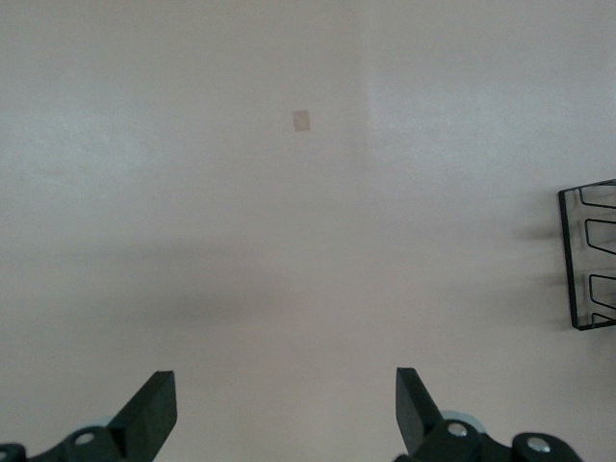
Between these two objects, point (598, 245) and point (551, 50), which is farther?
point (598, 245)

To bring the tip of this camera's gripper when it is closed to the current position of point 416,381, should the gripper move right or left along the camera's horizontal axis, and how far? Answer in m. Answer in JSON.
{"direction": "right", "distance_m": 0.049}

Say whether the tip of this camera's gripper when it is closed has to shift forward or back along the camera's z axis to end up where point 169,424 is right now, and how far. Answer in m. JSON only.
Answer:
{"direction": "back", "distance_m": 0.020}

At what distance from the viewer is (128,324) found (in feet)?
1.954

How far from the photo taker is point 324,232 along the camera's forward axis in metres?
0.576

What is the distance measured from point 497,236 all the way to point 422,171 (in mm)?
155

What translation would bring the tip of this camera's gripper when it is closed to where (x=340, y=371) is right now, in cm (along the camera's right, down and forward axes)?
(5.8, 15.8, 43.8)

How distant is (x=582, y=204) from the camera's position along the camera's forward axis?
22.32 inches

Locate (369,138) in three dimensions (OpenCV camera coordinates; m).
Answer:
(0.087, -0.145, 0.557)

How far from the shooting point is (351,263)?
58.2 cm

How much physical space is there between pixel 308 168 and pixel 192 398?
41.7 centimetres

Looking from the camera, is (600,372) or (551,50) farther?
(600,372)

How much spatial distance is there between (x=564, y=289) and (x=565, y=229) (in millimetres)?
95

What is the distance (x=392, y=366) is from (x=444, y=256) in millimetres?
195

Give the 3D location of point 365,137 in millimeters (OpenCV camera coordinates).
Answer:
(81, -146, 557)

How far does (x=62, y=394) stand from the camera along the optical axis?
1.999ft

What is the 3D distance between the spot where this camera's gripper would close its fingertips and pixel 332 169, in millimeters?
433

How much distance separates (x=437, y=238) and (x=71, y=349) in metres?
0.613

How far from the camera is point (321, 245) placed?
0.578 m

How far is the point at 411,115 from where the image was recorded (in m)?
0.553

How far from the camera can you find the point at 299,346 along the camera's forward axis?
0.598 m

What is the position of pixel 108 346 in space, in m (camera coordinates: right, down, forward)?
(-0.329, 0.180, 0.600)

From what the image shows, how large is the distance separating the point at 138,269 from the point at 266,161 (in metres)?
0.264

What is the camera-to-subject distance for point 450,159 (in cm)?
56.0
